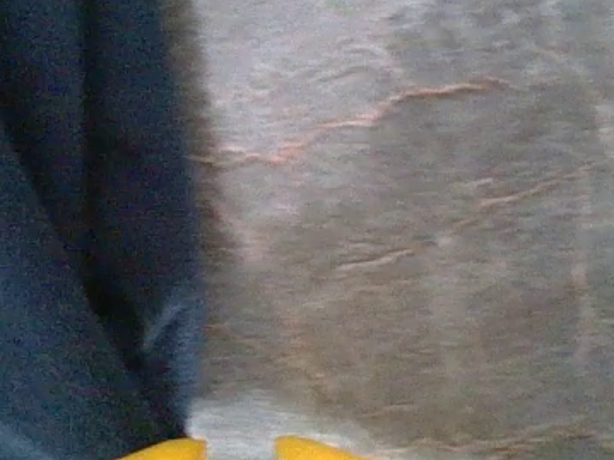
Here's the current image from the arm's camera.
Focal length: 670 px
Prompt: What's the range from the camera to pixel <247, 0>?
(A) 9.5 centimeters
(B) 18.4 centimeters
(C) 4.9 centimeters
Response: (A)

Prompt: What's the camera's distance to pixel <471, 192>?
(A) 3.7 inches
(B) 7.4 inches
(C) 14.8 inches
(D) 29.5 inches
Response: (A)

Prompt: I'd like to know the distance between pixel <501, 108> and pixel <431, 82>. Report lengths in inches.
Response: 0.4 inches

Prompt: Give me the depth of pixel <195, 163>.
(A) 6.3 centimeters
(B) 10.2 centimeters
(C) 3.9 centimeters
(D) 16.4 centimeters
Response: (B)

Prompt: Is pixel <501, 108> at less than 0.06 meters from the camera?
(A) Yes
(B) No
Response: (B)

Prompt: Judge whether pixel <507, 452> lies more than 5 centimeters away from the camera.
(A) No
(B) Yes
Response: (B)

